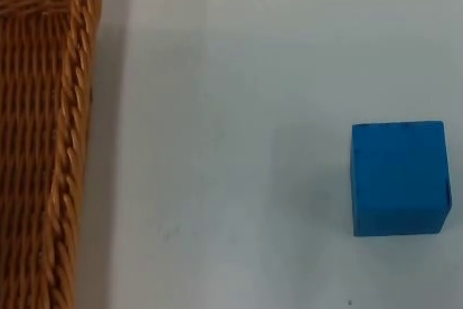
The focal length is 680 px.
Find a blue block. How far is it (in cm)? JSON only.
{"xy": [399, 165], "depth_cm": 35.4}
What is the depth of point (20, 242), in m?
0.380
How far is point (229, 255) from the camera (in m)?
0.390
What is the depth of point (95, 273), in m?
0.386
